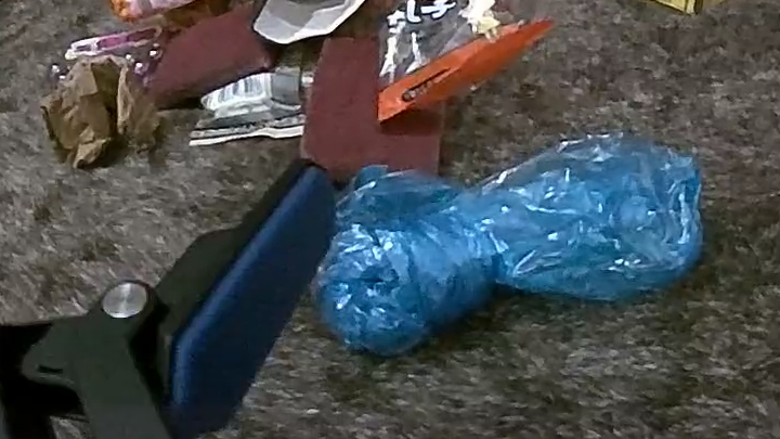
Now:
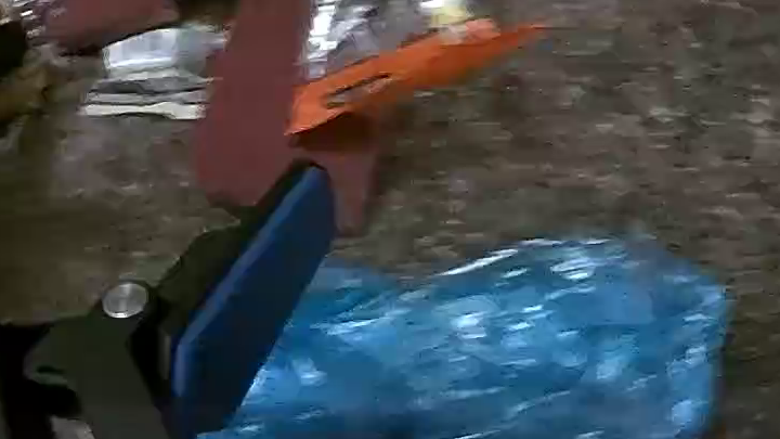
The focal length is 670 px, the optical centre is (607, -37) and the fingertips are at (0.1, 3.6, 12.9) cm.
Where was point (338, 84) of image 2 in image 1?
[410, 83]
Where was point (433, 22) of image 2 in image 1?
[477, 29]
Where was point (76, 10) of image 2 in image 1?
[173, 71]
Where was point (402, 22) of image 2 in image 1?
[451, 37]
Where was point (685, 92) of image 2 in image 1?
[660, 84]
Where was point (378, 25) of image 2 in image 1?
[432, 45]
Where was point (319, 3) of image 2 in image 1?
[390, 32]
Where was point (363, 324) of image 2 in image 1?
[453, 207]
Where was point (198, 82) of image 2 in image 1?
[290, 110]
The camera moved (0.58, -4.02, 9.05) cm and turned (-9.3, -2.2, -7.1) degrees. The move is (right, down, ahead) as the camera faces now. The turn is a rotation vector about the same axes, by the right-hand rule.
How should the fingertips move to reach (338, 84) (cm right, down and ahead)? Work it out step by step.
Same point in image 1: (410, 83)
Lens distortion: large, but it mostly cancels out here
Corrected for the turn = (410, 83) rotated by (9.3, 2.2, 7.1) degrees = (434, -50)
Parallax in y = -50 - 84 = -134 px
Pixels from centre = -50 - (-37) = -13 px
Depth = (focal length × move down - pixels from centre × move ahead) / parallax = (670 × (-4.02) - (-13) × 9.05) / (-134) = (-2693.4 - (-117.65)) / (-134) = -2575.75 / (-134) = 19.2 cm
Right of the camera ≈ -8.3 cm
Down from the camera ≈ 3.7 cm
From the fingertips = (right, down, depth) - fingertips = (-8.3, 3.7, 19.2) - (0.1, 3.6, 12.9) = (-8.4, 0.1, 6.3) cm
Would closing now pinch that exact spot? no
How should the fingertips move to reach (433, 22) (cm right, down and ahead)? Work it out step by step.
Same point in image 1: (477, 29)
Lens distortion: small
Corrected for the turn = (477, 29) rotated by (9.3, 2.2, 7.1) degrees = (503, -95)
Parallax in y = -95 - 22 = -117 px
Pixels from centre = -95 - (-37) = -58 px
Depth = (focal length × move down - pixels from centre × move ahead) / parallax = (670 × (-4.02) - (-58) × 9.05) / (-117) = (-2693.4 - (-524.9)) / (-117) = -2168.5 / (-117) = 18.5 cm
Right of the camera = (x - centre x) × depth / focal length = (433 - 607) × 18.5 / 670 = -4.8 cm
Down from the camera = (y - centre y) × depth / focal length = (22 - (-37)) × 18.5 / 670 = 1.6 cm
From the fingertips = (right, down, depth) - fingertips = (-4.8, 1.6, 18.5) - (0.1, 3.6, 12.9) = (-4.9, -2.0, 5.6) cm
Would closing now pinch that exact spot? no
